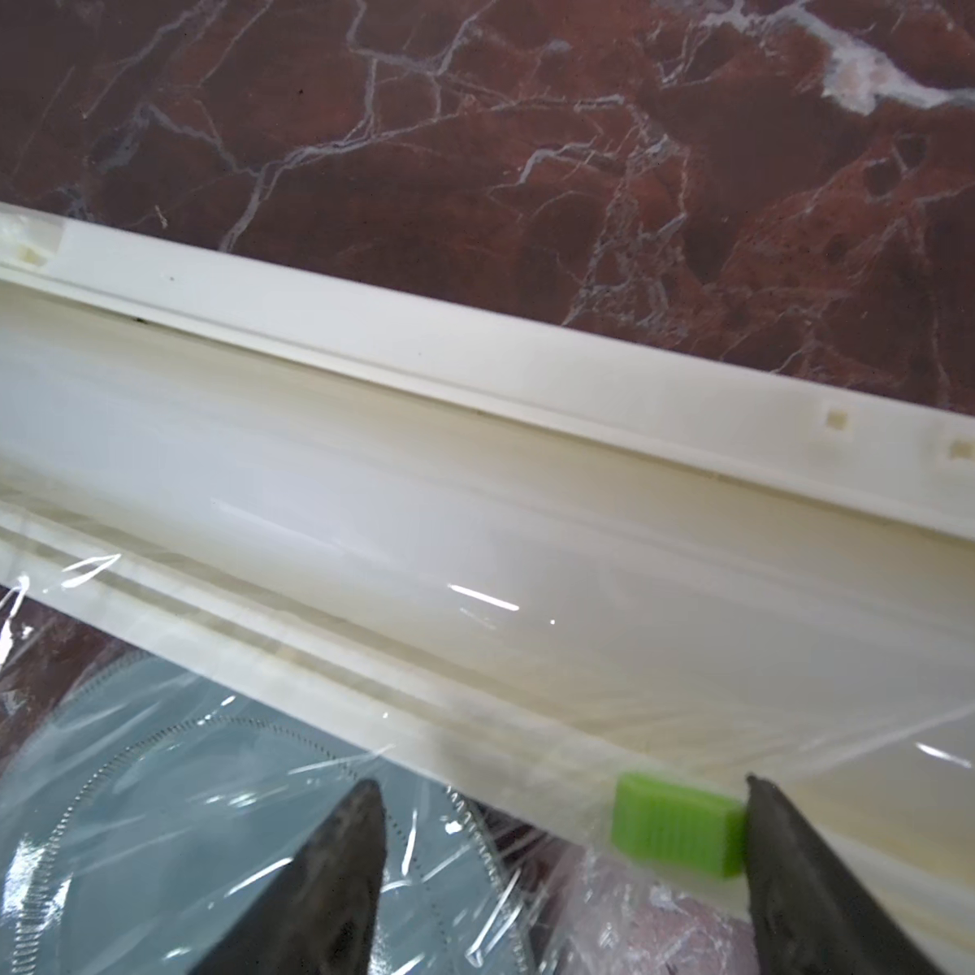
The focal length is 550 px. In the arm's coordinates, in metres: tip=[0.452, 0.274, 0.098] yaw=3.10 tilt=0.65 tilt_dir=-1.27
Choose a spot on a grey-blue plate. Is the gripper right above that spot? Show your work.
Grey-blue plate: pixel (171, 786)
Where the gripper would land: (624, 697)
Offset right in the image ≈ -0.168 m
Offset up in the image ≈ -0.037 m
Image right, in the arm's axes = (cos(yaw), sin(yaw)) = (cos(3.10), sin(3.10)) = (-0.999, 0.042)
Image up, in the arm's axes = (-sin(yaw), cos(yaw)) = (-0.042, -0.999)
Move = offset right × image right + offset up × image up = -0.168 × (-0.999, 0.042) + (-0.037) × (-0.042, -0.999) = (0.169, 0.030) m
Target = tip + move = (0.452, 0.274) + (0.169, 0.030) = (0.621, 0.304) m
Length of the move = √(0.169² + 0.030²) = 0.172 m
Lined up (within 0.02 m)? 0.172 ≥ 0.02, so no
